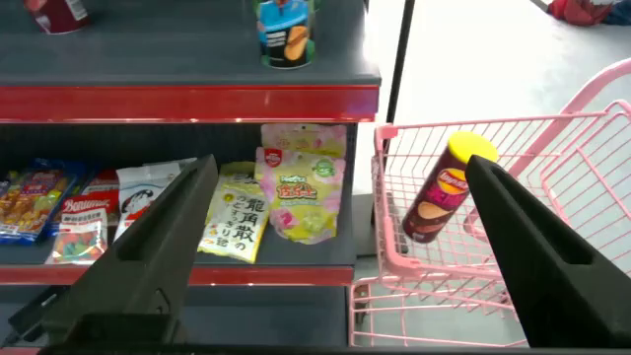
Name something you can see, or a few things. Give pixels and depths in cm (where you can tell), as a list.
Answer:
- yellow lid (471,146): 45.4 cm
- pink wire cart (493,122)

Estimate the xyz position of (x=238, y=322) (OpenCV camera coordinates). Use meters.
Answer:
(-0.223, 0.433, 0.969)

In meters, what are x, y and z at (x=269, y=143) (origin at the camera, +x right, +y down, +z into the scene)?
(-0.088, -0.073, 0.660)

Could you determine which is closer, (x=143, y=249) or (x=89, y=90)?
(x=143, y=249)

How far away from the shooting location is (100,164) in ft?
2.809

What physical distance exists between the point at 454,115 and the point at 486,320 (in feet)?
4.040

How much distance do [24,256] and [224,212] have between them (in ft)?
1.394

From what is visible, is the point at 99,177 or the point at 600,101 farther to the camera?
the point at 600,101

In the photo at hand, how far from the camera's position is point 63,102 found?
36.3cm

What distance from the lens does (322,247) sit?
0.686 meters

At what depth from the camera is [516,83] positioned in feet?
7.042

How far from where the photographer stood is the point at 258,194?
2.484 ft

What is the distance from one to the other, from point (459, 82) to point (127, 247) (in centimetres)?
240.7

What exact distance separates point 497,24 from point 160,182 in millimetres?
3049

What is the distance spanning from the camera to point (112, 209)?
0.719 meters

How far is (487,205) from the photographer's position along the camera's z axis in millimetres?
105

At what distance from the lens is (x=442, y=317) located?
3.467 ft

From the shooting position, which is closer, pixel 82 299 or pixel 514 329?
pixel 82 299
